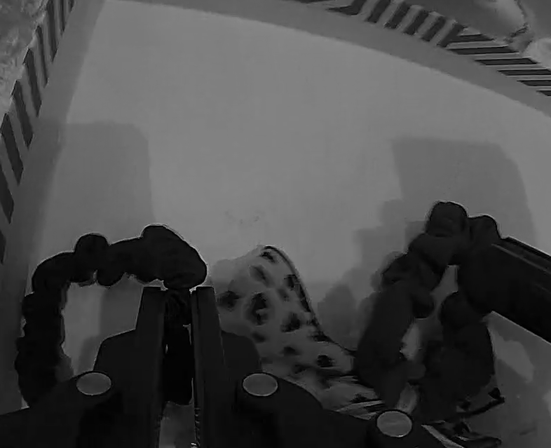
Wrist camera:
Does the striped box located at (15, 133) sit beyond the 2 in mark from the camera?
Yes.

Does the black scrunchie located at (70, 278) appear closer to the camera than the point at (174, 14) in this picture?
Yes.

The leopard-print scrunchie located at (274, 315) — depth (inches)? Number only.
5.5

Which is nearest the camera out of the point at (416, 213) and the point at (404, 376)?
point at (404, 376)

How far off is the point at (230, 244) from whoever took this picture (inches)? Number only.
6.1

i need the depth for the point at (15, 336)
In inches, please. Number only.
4.6

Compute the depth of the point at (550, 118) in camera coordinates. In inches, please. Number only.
9.9

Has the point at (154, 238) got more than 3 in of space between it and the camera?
Yes.

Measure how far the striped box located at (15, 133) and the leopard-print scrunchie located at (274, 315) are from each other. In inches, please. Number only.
3.9

